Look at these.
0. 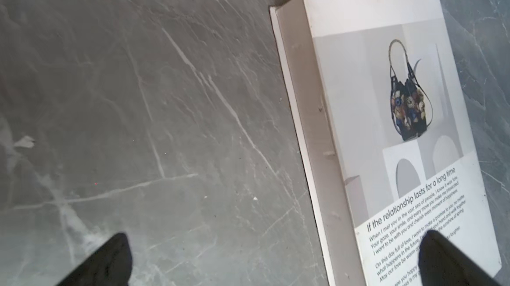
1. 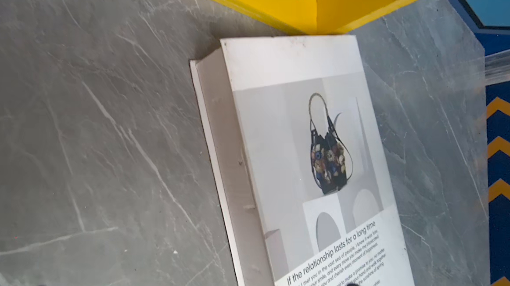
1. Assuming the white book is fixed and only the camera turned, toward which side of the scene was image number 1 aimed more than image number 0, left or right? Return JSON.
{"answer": "right"}
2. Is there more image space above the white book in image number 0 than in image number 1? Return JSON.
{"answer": "no"}
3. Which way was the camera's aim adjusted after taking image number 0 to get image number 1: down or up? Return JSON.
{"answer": "up"}
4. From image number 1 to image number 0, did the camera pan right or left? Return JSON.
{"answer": "left"}
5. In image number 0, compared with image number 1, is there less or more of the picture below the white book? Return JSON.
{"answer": "more"}
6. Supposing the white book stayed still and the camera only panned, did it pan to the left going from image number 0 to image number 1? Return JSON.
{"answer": "no"}
